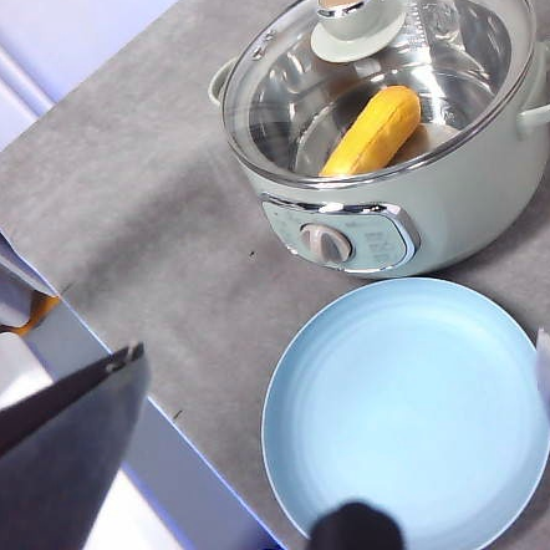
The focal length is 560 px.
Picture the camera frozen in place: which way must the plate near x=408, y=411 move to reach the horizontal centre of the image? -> left
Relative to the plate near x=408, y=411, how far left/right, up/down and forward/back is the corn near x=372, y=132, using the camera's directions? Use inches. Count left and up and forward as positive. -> (0.9, 8.2, 2.2)
